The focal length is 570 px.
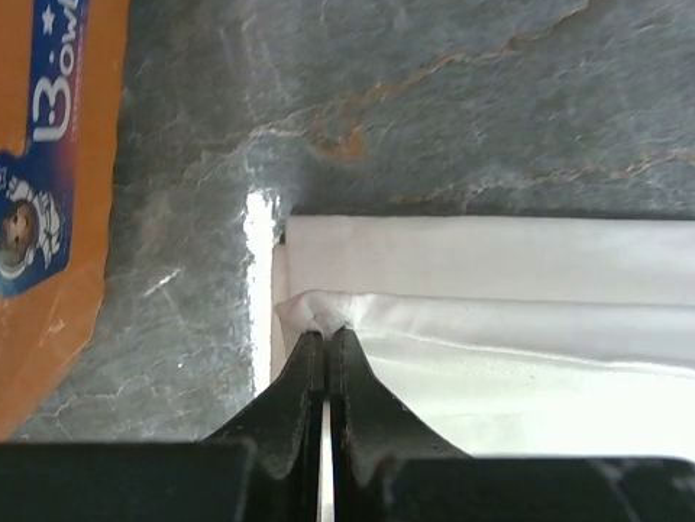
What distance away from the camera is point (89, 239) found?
0.169 meters

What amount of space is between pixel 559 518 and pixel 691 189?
0.726 ft

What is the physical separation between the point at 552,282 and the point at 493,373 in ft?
0.141

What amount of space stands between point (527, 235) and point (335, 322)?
0.266ft

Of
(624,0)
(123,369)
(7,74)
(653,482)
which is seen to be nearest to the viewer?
(653,482)

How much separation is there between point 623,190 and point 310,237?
119 mm

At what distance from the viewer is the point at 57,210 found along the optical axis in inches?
5.48

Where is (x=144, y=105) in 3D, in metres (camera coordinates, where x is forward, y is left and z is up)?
(0.205, 0.074, 0.057)

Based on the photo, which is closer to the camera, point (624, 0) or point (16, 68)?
point (16, 68)

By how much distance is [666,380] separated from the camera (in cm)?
23.0

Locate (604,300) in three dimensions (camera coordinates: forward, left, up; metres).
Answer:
(0.224, -0.101, -0.016)

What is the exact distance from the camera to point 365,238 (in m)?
0.218

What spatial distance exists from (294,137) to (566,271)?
0.117 meters

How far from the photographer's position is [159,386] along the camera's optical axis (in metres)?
0.229

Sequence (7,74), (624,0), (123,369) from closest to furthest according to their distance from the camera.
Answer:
(7,74), (624,0), (123,369)

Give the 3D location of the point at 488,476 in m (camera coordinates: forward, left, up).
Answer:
(0.033, -0.008, -0.013)

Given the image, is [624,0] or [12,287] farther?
[624,0]

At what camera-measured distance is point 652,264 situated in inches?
8.70

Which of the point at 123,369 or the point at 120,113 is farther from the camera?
the point at 123,369

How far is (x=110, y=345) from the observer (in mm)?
225

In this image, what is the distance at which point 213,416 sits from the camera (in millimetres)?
232

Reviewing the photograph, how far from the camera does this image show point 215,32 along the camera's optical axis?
200 millimetres

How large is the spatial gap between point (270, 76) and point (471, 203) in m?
0.087
